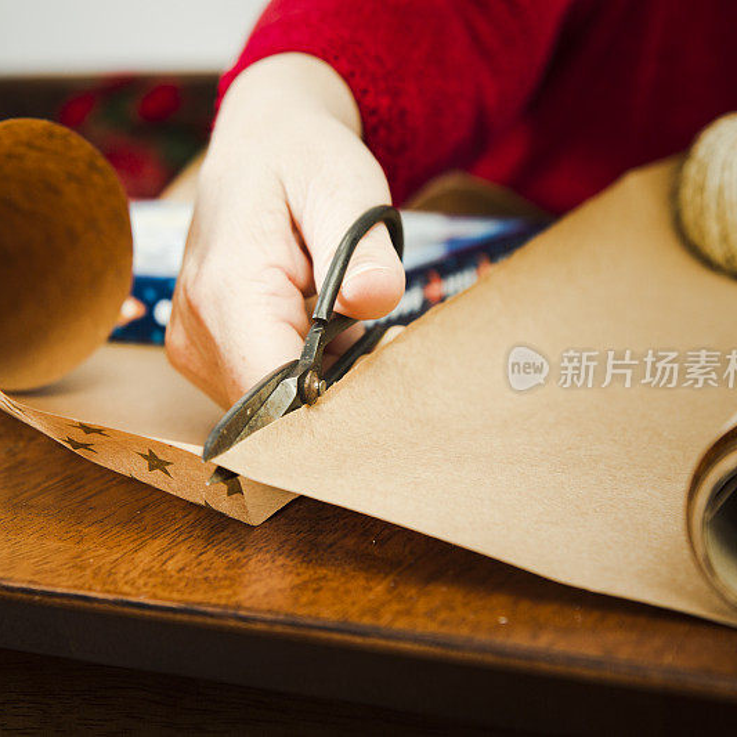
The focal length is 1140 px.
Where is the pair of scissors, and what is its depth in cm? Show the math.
Pixel: (309, 365)
Endpoints: (217, 479), (397, 210)
Size in pixels = sqrt((397 - 217)^2 + (479 - 210)^2) = 324 px
True size ≈ 15.0 cm
Depth = focal length * true size / size in pixels = 1140 * 15.0 / 324 = 52.8 cm
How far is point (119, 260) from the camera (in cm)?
68.2
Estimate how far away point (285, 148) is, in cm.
61.4
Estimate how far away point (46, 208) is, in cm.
69.4
